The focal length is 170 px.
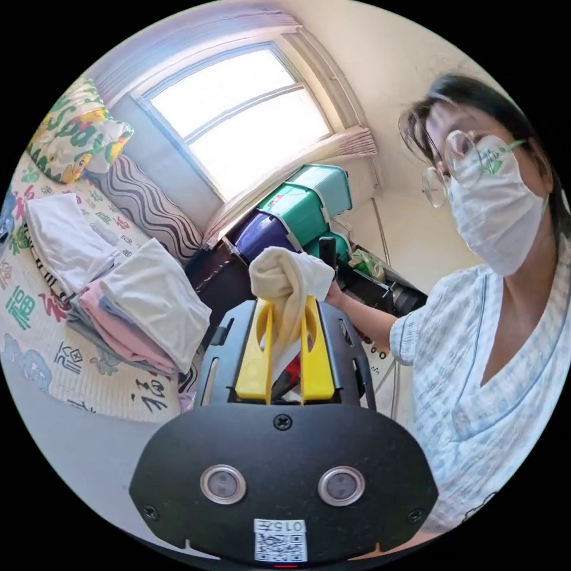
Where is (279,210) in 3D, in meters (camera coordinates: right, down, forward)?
(-0.060, -0.581, 1.121)

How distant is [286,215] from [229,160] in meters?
0.950

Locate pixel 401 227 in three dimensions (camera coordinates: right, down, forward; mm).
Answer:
(1314, -730, 1577)

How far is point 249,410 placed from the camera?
0.049 metres

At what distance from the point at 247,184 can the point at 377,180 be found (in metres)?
1.863

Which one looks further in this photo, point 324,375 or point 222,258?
point 222,258

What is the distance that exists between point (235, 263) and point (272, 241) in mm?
294

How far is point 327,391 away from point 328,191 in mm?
1324

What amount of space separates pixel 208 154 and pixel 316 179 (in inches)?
41.35

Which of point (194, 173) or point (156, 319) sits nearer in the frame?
point (156, 319)

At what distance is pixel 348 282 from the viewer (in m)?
1.247

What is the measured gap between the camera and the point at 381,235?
5.499 feet

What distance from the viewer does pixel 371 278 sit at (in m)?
0.999

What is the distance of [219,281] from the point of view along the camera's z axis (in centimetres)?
100.1

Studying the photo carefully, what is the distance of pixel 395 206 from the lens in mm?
1769

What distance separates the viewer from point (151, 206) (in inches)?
32.19

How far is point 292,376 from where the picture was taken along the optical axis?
1018 mm

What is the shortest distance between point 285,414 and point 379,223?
224.3 centimetres

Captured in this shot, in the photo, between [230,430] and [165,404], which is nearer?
[230,430]

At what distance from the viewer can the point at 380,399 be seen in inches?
36.57

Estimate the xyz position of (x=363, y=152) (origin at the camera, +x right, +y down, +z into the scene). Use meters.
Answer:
(0.919, -1.684, 1.486)

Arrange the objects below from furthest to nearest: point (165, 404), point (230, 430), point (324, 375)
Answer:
point (165, 404), point (324, 375), point (230, 430)

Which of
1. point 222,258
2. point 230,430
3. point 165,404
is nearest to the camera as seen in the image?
point 230,430
